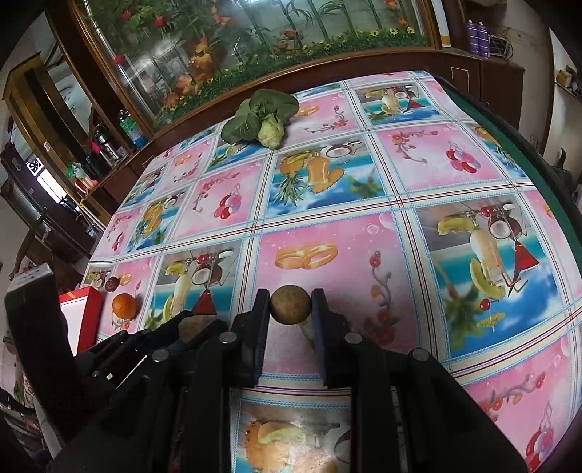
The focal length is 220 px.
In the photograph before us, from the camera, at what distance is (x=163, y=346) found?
144 millimetres

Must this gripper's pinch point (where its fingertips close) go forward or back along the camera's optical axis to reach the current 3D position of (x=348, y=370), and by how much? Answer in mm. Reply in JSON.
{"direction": "back", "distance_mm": 63}

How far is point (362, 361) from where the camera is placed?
0.07 meters

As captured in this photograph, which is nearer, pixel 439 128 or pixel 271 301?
pixel 271 301

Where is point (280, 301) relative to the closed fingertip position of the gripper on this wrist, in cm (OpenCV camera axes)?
(-0.5, -0.6, -1.9)

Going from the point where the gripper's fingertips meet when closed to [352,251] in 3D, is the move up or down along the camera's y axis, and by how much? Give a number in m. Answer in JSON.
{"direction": "up", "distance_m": 0.027}

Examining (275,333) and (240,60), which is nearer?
(275,333)

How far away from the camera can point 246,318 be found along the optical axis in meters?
0.09

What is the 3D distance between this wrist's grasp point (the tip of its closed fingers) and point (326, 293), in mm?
43

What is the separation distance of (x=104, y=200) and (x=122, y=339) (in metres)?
2.26

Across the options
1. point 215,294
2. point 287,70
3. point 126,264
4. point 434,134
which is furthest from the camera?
point 287,70

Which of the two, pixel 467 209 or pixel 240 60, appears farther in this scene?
pixel 240 60

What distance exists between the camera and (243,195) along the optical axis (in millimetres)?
276

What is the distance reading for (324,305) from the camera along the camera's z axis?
0.10 meters

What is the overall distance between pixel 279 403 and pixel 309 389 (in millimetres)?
23

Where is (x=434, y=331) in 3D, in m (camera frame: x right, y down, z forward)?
(0.096, 0.060, 0.116)

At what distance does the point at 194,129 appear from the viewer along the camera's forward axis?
1147 millimetres

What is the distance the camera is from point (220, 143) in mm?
418

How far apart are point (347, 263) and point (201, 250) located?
0.16 m

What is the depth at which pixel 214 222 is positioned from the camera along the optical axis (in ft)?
0.87

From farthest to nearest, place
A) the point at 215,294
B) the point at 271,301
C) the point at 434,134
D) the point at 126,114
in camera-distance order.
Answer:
the point at 126,114 → the point at 434,134 → the point at 215,294 → the point at 271,301

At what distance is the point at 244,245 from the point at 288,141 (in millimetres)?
196

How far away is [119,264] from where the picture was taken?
0.31m

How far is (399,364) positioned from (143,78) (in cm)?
164.4

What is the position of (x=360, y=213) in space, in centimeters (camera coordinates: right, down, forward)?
(6.5, -2.4, 19.5)

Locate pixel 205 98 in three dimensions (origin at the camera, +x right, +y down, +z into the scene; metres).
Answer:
(-0.475, -0.812, 1.033)

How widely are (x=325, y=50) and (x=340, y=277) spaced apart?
47.22 inches
